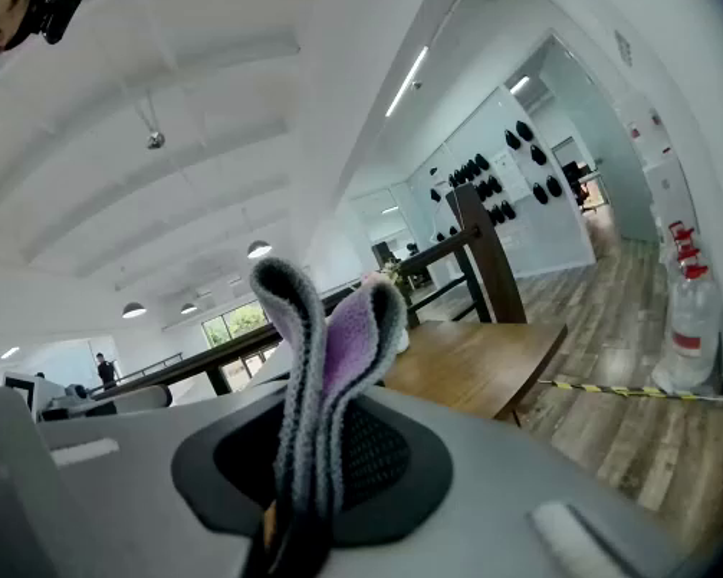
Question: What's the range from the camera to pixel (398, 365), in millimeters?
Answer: Maybe 763 mm.

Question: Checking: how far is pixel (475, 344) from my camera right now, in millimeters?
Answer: About 699 mm.

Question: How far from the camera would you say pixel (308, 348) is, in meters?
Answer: Roughly 0.085 m from the viewpoint.

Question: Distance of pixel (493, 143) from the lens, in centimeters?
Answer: I'd estimate 264.7 cm.

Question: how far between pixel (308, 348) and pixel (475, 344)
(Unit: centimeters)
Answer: That's roughly 74.9 cm.

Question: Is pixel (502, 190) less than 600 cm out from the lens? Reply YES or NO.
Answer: YES

